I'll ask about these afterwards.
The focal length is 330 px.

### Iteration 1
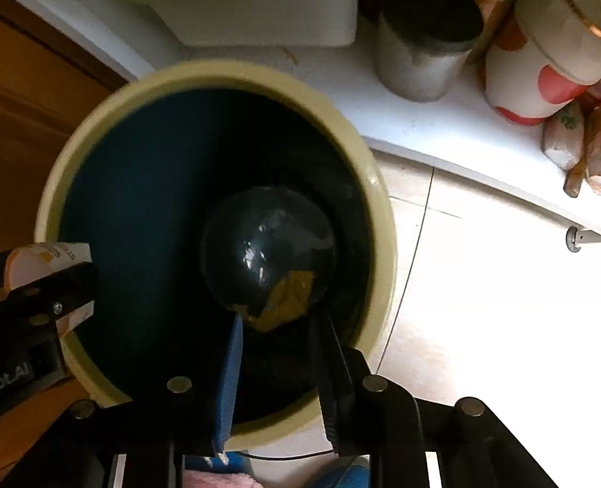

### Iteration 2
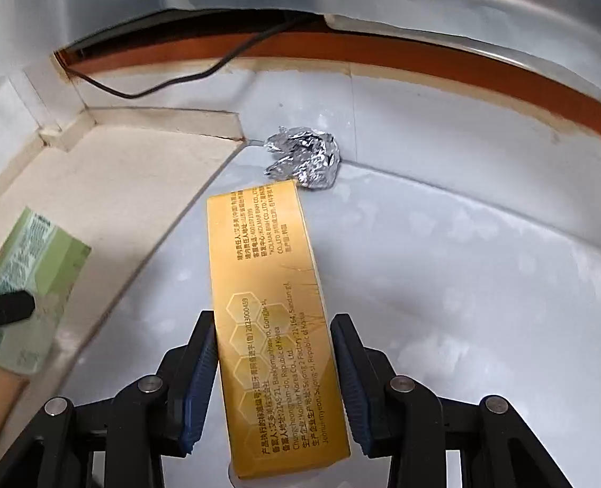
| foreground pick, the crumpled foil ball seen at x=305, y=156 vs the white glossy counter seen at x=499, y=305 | white glossy counter |
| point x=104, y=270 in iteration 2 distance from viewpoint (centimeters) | 29.3 |
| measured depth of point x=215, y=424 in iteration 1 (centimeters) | 6.6 |
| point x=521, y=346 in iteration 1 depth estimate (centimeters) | 36.7 |
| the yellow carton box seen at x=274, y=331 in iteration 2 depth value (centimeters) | 10.3 |
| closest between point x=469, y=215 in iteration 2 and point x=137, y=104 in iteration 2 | point x=469, y=215 in iteration 2 |
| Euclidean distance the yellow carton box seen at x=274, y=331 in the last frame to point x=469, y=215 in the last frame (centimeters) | 24.4 |
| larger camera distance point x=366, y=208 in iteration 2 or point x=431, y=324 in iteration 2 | point x=366, y=208 in iteration 2 |
